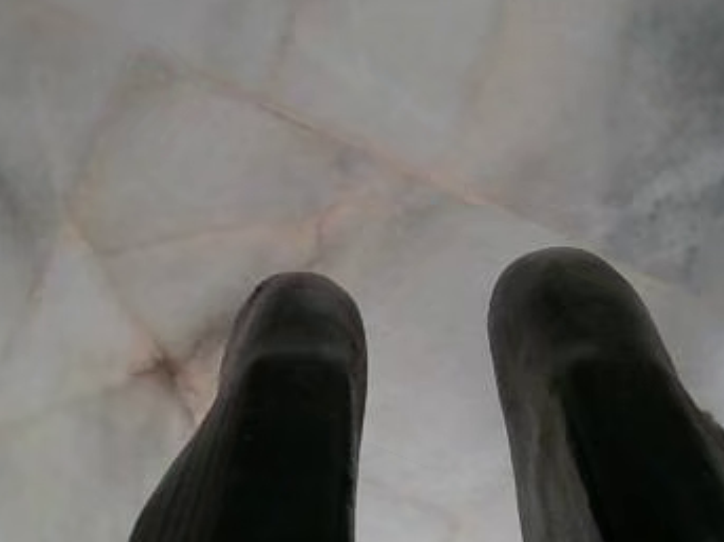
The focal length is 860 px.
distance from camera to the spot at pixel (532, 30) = 0.624 m
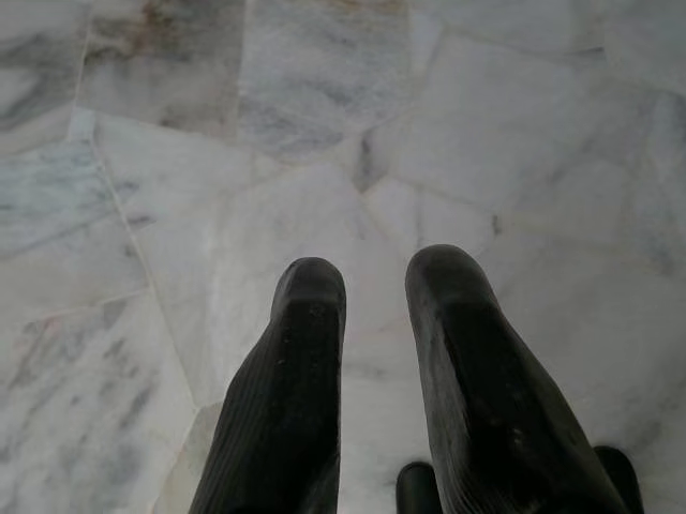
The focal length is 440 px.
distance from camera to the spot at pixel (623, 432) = 0.619 m
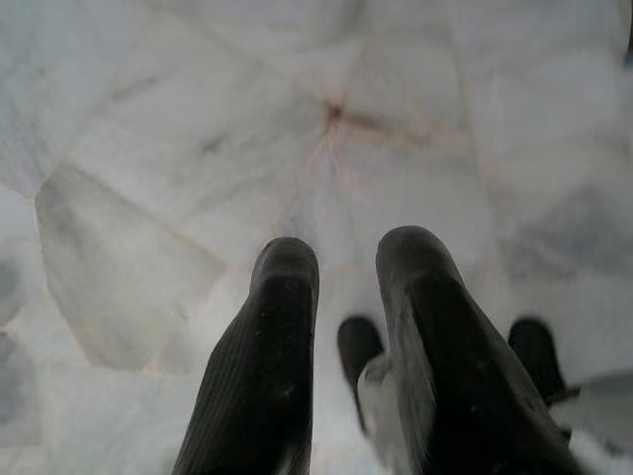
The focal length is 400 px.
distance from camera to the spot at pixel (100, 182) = 0.687 m
